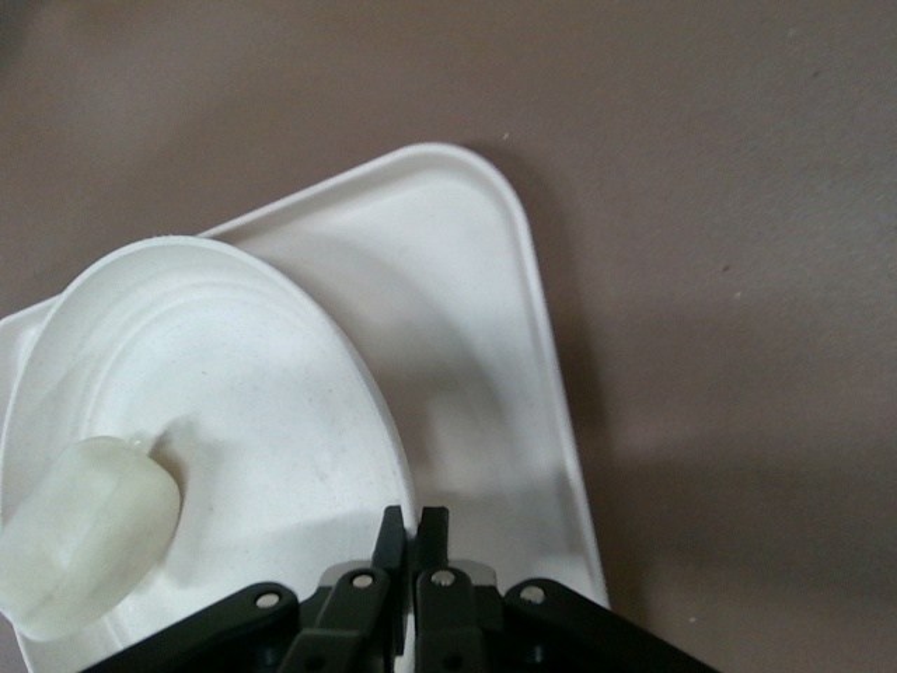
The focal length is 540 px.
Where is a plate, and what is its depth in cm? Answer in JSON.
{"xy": [226, 379], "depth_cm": 20.7}
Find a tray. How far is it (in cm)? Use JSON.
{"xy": [477, 338], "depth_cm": 17.4}
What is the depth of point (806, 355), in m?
0.138
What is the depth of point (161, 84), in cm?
23.9
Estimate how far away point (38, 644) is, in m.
0.216
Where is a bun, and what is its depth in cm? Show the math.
Location: (84, 541)
Opposite edges: (28, 496), (138, 584)
Apparent size = √((138 - 28)² + (584 - 496)²) = 141 px
Real size ≈ 5.4 cm
Distance = focal length × real size / apparent size = 540 × 5.4 / 141 = 20.7 cm
